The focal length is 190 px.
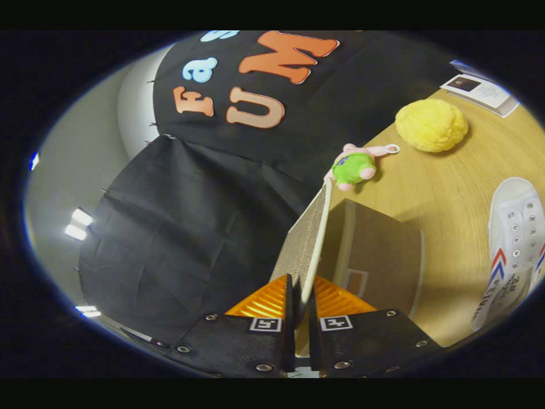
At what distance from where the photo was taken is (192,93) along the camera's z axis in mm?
677

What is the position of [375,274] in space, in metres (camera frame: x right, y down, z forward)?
(0.109, 0.087, 0.165)

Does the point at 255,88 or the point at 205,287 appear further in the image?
the point at 205,287

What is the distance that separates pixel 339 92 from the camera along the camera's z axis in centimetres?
51.4

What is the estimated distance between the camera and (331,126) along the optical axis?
68.1 cm

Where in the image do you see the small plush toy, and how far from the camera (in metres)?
[356, 165], 0.433 metres

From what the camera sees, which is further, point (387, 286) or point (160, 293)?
point (160, 293)

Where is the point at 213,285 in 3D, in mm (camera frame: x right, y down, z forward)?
(-309, 456, 821)

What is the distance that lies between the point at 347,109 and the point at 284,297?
0.721 meters

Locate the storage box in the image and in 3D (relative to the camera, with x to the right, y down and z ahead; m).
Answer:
(377, 255), at (0.115, 0.065, 0.174)

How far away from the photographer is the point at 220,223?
949mm

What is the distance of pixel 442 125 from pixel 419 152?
0.153m

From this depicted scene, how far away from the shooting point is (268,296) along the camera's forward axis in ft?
0.345

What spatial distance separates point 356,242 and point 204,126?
3.295 ft

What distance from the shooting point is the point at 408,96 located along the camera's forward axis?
393 mm

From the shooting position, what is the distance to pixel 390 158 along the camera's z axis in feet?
1.357

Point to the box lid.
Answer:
(305, 238)

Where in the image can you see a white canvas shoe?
(516,244)

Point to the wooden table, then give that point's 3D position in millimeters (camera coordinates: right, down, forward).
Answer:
(440,187), at (277, -37, 216)

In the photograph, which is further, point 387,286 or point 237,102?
point 237,102

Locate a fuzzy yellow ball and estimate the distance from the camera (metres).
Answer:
[431,125], 0.182 metres

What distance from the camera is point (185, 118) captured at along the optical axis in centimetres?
84.6

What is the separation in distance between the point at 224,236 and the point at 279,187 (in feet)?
1.533
